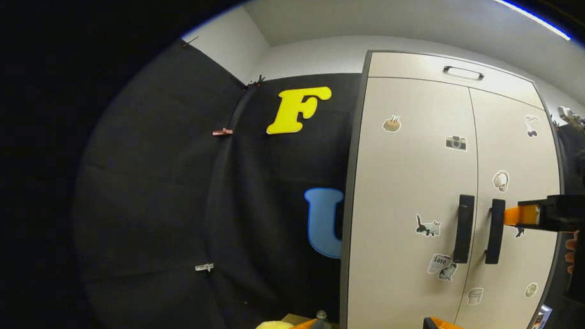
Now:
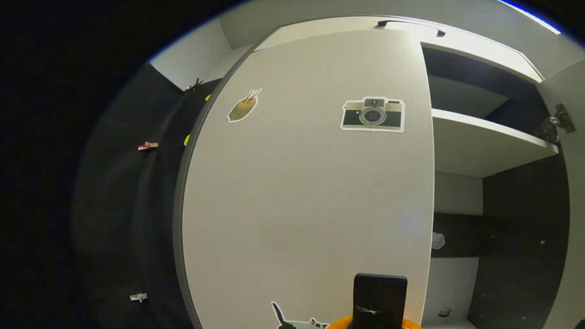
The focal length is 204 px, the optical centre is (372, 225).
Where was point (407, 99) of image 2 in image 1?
[470, 134]
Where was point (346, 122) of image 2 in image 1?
[447, 143]
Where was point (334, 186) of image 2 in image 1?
[446, 169]
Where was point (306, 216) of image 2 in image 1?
[436, 179]
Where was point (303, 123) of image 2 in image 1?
[429, 141]
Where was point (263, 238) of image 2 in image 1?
[417, 187]
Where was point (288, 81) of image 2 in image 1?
[414, 115]
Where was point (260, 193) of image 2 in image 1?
[415, 169]
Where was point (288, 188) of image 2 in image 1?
[427, 168]
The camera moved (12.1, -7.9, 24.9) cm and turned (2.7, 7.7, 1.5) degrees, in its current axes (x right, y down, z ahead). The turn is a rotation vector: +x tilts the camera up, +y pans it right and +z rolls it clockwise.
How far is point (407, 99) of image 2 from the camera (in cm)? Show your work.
Same point in image 1: (470, 134)
Lens distortion: too large to triangulate
Depth ≈ 15.4 cm
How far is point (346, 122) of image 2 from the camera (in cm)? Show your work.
Same point in image 1: (447, 143)
Lens distortion: too large to triangulate
Depth ≈ 15.2 cm
